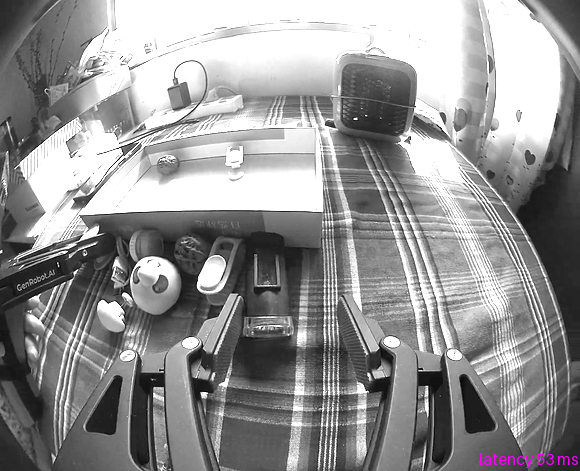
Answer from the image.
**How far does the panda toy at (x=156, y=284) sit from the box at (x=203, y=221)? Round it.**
5 centimeters

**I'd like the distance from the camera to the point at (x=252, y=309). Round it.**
12 centimeters

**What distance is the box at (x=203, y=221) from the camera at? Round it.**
15 centimeters

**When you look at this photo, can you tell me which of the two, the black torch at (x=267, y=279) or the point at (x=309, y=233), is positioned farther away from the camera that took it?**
the point at (x=309, y=233)

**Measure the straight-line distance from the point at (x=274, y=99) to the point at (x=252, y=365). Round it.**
56 centimeters

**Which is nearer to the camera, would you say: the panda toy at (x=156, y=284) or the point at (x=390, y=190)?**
the panda toy at (x=156, y=284)

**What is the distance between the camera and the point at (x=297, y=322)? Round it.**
13 centimeters

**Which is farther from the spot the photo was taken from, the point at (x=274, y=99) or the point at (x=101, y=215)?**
the point at (x=274, y=99)

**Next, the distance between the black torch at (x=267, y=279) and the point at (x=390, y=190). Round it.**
16 centimeters

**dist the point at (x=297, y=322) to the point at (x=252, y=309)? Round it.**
3 centimeters

